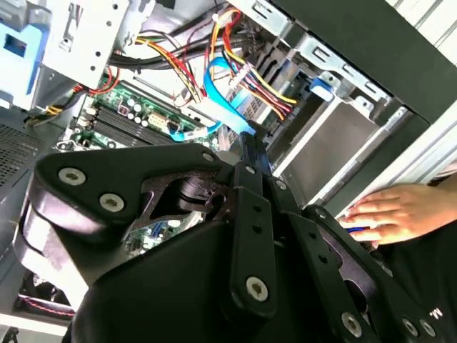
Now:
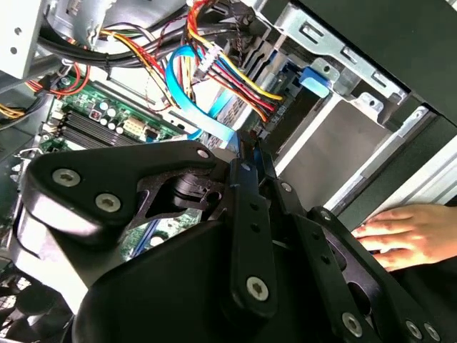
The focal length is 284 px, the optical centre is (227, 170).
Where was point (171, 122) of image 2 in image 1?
[189, 115]
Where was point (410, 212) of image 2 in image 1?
[396, 193]
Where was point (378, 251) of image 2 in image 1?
[368, 227]
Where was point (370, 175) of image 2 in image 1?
[363, 160]
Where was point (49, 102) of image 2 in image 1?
[81, 99]
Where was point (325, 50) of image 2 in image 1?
[330, 67]
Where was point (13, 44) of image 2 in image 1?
[93, 64]
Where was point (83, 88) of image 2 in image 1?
[114, 87]
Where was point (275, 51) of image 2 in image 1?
[287, 60]
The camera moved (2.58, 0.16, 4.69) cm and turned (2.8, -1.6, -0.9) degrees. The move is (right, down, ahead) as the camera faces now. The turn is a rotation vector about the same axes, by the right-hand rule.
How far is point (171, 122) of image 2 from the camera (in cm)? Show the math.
Same point in image 1: (189, 115)
Lens distortion: small
Corrected for the turn = (189, 115) rotated by (-2.8, 1.6, 0.9) degrees = (198, 129)
Shift in x = 198 − 171 = 27 px
Pixels from centre = 198 − 227 = -29 px
Depth = (focal length × move right − pixels from centre × move ahead) / shift = (284 × 2.58 − (-29) × 4.69) / 27 = (732.72 − (-136.01)) / 27 = 868.73 / 27 = 32.2 cm
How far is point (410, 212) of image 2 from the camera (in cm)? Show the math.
Same point in image 1: (396, 193)
Lens distortion: small
Corrected for the turn = (396, 193) rotated by (-2.8, 1.6, 0.9) degrees = (407, 210)
Shift in x = 407 − 410 = -3 px, too small to triangulate
Depth by eye ≈ 39.7 cm
